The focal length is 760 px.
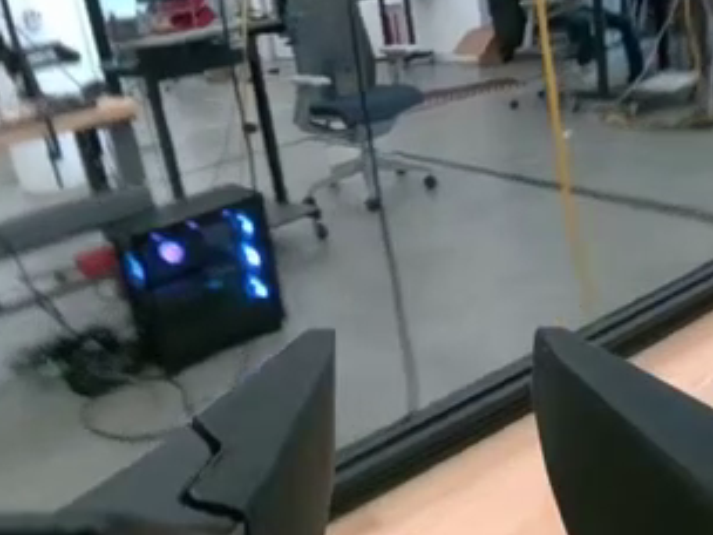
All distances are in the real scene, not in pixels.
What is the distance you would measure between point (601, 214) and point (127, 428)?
1996 mm

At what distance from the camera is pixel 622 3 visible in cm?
446.7

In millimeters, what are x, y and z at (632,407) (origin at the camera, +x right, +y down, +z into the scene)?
(28, 14, 79)

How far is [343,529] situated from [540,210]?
118.35 inches

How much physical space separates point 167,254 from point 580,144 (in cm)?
258.3

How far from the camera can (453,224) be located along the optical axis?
10.623ft

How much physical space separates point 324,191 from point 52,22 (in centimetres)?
151.3

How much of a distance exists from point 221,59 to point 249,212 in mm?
882

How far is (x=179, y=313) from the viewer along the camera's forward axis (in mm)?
2397

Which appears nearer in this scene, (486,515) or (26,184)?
(486,515)

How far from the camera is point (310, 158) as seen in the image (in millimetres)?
4056

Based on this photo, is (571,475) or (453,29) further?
(453,29)

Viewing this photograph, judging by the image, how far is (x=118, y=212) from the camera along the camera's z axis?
96.08 inches

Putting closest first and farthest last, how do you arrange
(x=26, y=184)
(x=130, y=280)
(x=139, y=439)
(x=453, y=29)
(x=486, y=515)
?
(x=486, y=515) < (x=139, y=439) < (x=130, y=280) < (x=26, y=184) < (x=453, y=29)

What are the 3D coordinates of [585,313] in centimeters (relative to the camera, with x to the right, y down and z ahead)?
(70.2, 13.7, 234.0)

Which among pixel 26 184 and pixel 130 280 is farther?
pixel 26 184

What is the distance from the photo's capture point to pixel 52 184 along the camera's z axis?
8.692ft

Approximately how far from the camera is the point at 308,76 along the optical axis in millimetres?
3382

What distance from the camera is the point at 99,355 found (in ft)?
8.099

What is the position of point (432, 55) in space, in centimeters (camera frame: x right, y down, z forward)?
(56.2, -156.8, 551.5)

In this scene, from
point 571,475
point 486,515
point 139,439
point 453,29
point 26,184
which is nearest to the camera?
point 571,475

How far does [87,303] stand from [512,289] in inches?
58.36

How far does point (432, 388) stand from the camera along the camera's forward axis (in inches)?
81.86
